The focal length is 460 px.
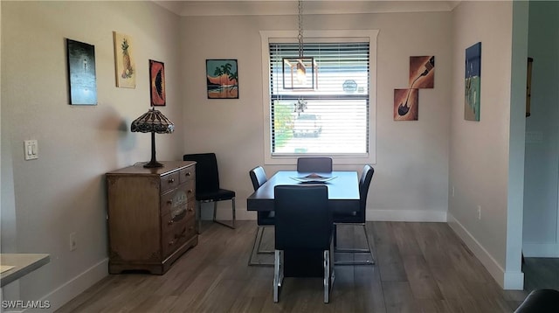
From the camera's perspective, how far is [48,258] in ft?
5.93

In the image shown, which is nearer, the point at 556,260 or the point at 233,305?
the point at 233,305

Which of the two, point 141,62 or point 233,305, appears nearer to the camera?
point 233,305

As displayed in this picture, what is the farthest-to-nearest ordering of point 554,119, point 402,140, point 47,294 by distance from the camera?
point 402,140 → point 554,119 → point 47,294

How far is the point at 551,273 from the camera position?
3918mm

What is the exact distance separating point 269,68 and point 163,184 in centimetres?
236

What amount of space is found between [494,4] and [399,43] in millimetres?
1723

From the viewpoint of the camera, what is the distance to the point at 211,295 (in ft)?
11.6

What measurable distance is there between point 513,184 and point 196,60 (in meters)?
3.87

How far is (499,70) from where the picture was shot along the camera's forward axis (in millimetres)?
3713

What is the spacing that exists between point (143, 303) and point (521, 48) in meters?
3.37

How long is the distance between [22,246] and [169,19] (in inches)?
130

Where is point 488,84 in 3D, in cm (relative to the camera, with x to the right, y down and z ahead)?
(180, -62, 398)

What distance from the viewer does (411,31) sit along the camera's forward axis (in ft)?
18.1

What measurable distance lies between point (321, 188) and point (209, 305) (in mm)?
1185

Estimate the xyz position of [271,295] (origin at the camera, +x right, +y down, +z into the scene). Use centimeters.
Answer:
(-6, 106, 354)

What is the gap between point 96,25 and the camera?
3830 mm

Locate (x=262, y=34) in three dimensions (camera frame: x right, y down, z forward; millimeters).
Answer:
(-209, -1492, 5664)

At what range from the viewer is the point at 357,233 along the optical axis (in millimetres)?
5238

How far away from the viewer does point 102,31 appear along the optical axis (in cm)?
392

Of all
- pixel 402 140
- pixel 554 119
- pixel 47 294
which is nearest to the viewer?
pixel 47 294

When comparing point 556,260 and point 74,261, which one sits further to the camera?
point 556,260

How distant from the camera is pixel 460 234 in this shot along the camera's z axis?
4.97m
